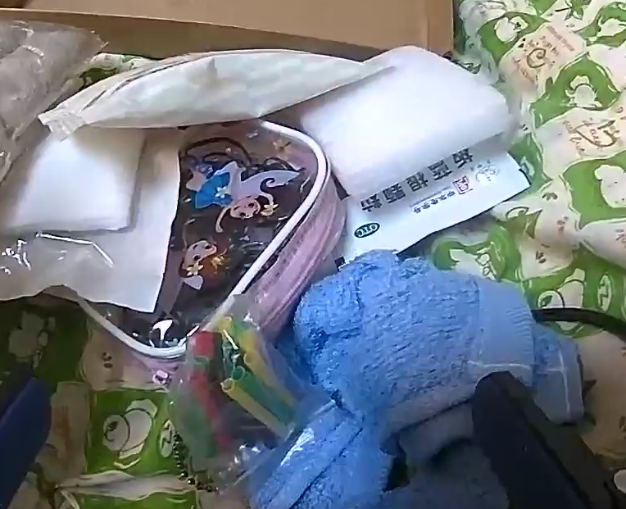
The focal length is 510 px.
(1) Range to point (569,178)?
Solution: 0.165 m
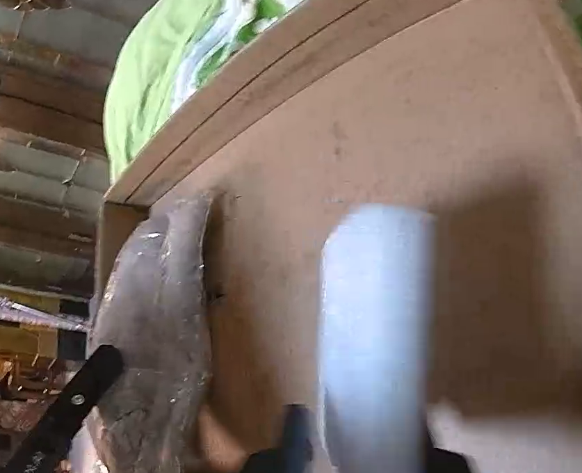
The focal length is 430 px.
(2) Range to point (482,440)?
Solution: 0.123 m
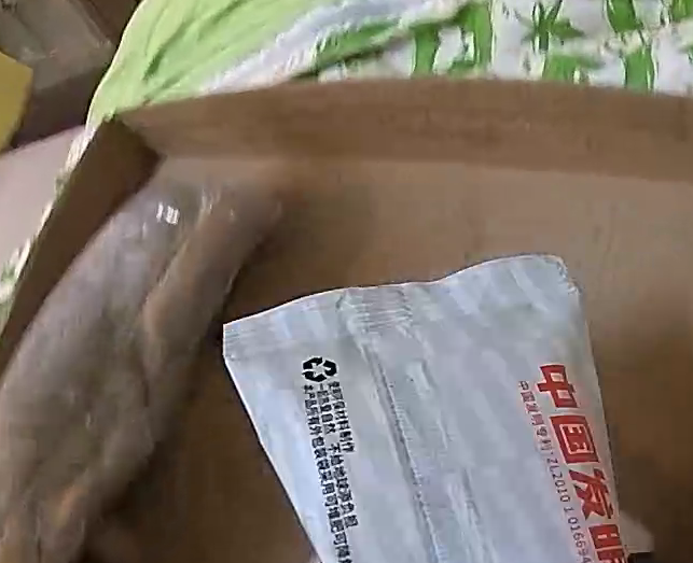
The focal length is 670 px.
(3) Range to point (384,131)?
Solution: 0.245 m
